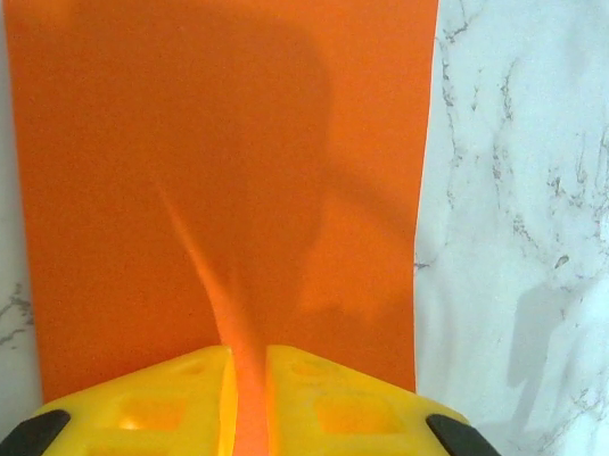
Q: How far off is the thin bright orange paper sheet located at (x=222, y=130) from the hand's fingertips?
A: Approximately 2.0 in.
